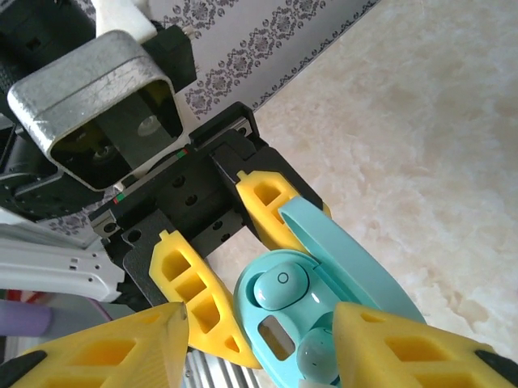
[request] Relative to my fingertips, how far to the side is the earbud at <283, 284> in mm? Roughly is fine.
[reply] Right by 8mm.
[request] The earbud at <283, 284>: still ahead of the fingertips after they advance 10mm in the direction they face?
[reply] Yes.
